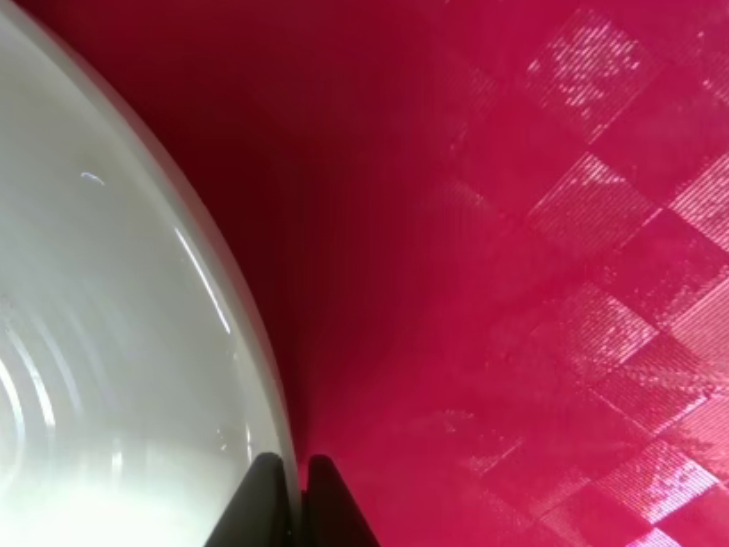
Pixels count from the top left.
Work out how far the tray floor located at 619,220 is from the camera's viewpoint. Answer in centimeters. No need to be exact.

About 8 centimetres.

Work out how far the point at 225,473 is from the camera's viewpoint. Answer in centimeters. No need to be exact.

About 10 centimetres.

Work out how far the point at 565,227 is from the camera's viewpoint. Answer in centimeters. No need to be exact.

About 8 centimetres.

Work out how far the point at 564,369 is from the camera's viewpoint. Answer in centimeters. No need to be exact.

About 9 centimetres.

